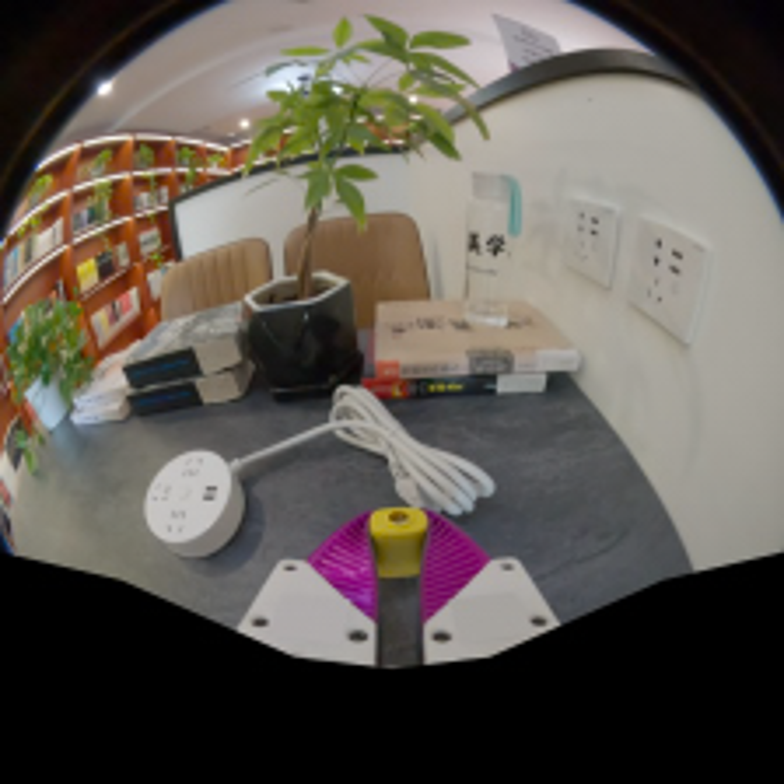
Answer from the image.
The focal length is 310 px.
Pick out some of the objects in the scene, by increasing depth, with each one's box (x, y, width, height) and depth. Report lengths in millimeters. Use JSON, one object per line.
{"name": "round white power strip", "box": [144, 452, 101, 104], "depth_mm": 194}
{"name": "coiled white cable", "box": [231, 385, 263, 129], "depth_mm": 203}
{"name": "white wall socket", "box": [567, 200, 53, 87], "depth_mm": 234}
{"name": "black plant pot", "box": [245, 273, 119, 126], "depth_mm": 305}
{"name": "book", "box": [122, 301, 126, 87], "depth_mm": 308}
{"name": "book", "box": [360, 371, 186, 28], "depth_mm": 321}
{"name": "book", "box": [130, 360, 126, 56], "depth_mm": 338}
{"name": "book", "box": [374, 301, 207, 81], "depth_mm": 344}
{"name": "brown chair", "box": [161, 238, 112, 80], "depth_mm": 742}
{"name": "brown chair", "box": [284, 214, 146, 115], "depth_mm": 836}

